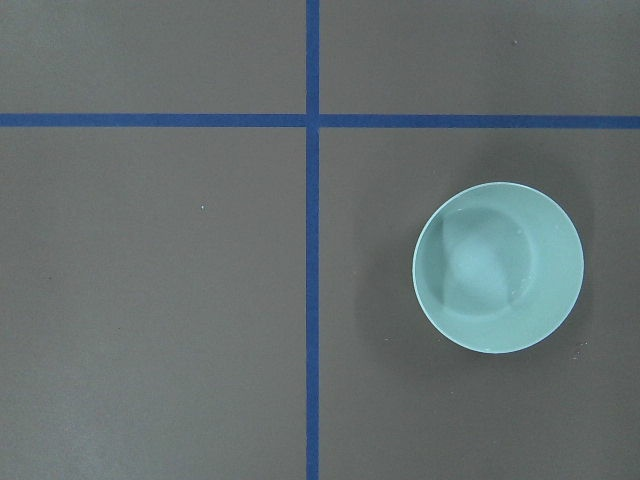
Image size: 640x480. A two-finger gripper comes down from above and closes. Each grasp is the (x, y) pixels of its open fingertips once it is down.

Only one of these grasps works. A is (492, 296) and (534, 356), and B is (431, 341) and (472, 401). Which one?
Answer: A

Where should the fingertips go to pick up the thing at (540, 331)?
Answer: [[456, 352], [470, 313]]

